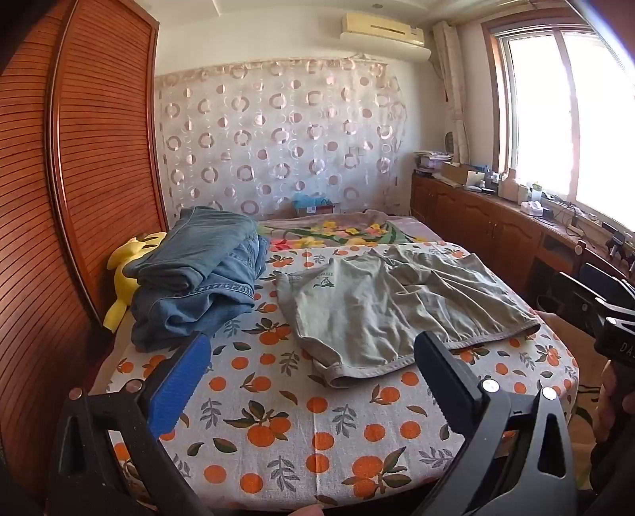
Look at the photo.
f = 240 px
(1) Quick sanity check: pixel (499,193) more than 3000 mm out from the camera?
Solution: No.
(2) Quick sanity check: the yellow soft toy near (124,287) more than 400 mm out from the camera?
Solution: Yes.
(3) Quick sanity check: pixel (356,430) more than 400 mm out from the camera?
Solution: No.
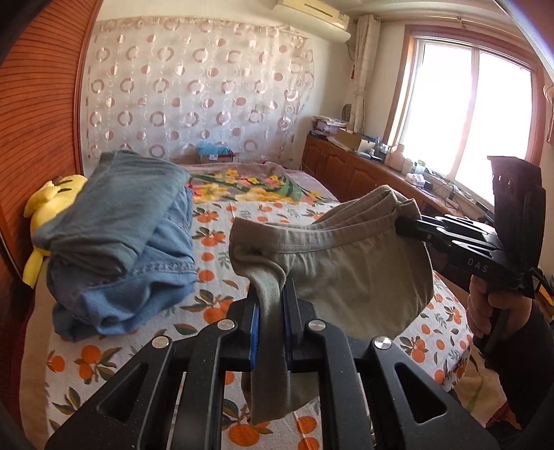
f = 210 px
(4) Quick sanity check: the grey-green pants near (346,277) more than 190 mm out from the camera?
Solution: No.
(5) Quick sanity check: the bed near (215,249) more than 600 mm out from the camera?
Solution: No.
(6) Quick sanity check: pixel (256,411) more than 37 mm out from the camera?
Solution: Yes.
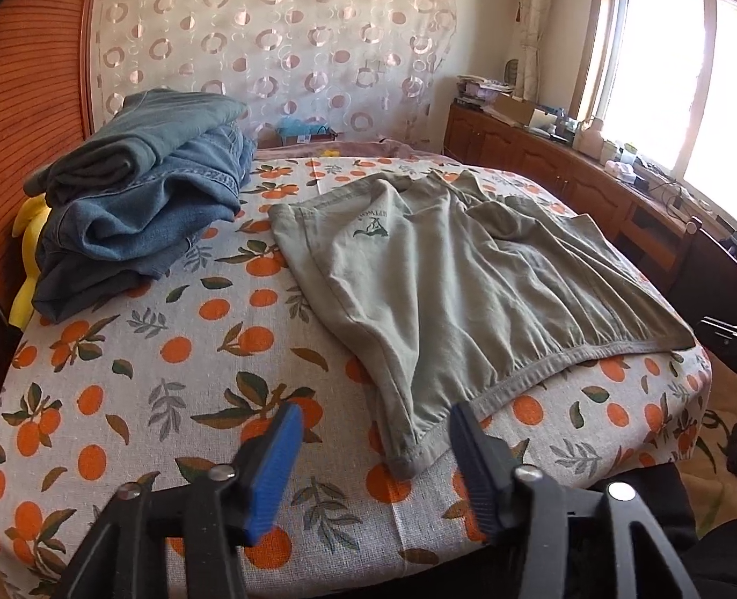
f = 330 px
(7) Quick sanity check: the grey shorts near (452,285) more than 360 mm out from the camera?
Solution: No.
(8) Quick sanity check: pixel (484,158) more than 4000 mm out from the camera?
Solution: No.
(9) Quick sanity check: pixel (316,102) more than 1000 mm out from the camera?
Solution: Yes.
